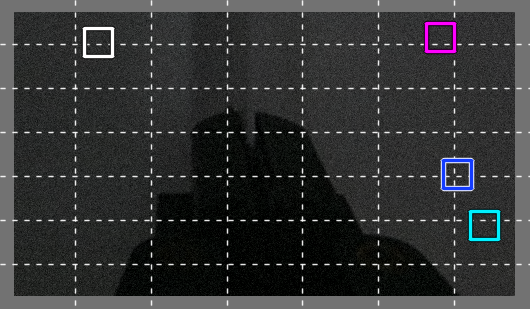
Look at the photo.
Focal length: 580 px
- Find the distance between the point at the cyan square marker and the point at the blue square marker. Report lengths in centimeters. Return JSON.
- {"answer_cm": 2.0}
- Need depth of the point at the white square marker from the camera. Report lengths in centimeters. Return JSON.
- {"answer_cm": 18.6}
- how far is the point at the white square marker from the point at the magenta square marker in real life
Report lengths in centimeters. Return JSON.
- {"answer_cm": 11.4}
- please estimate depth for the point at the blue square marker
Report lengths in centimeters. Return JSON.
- {"answer_cm": 20.6}
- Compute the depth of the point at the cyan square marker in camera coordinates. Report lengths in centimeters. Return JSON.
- {"answer_cm": 20.9}
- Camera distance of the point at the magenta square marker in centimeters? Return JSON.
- {"answer_cm": 20.0}
